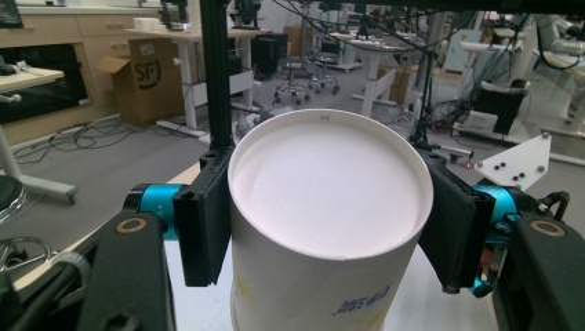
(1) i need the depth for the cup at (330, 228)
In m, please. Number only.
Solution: 0.08
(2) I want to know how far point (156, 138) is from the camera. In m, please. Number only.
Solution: 2.21
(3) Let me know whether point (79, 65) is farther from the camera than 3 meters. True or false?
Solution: false
